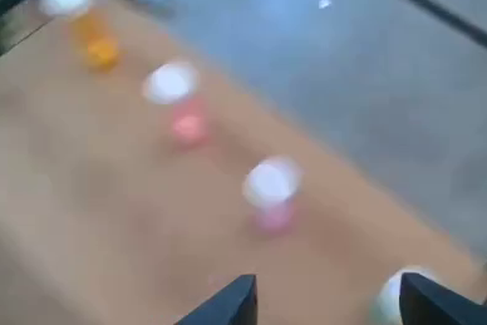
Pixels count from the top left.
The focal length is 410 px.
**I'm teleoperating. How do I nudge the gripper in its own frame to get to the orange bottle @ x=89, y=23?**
left by 6.2 inches, then up by 3.4 inches, then forward by 8.7 inches

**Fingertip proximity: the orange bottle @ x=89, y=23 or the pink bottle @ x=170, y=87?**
the pink bottle

